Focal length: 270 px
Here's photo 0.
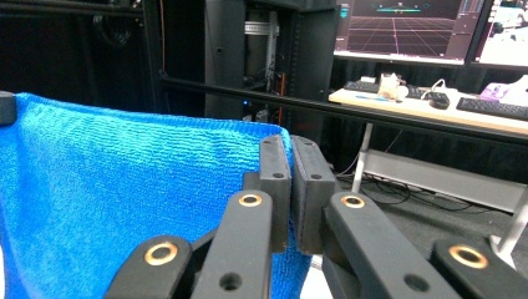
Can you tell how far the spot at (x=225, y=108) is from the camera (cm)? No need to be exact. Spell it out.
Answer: one hundred fifty centimetres
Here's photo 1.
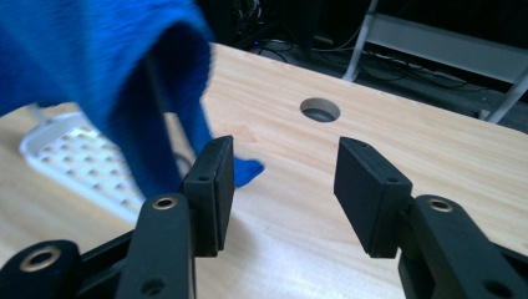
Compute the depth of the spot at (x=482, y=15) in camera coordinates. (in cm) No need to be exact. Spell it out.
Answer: one hundred forty-one centimetres
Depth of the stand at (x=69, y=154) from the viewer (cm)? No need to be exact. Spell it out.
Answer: twenty-four centimetres
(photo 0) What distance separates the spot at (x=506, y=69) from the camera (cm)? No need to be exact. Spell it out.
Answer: one hundred eleven centimetres
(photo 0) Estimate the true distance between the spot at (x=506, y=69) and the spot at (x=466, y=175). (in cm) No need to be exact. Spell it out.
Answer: fifty-one centimetres
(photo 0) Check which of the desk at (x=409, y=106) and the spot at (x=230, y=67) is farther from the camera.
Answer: the spot at (x=230, y=67)
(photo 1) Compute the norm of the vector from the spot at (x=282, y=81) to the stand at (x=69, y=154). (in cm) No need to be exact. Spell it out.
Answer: twenty-six centimetres
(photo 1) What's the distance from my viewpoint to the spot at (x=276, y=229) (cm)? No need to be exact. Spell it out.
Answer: twenty-two centimetres
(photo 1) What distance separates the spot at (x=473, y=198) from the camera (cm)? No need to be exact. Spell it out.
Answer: twenty-five centimetres
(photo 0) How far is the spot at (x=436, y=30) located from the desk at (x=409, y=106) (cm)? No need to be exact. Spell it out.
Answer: forty-six centimetres
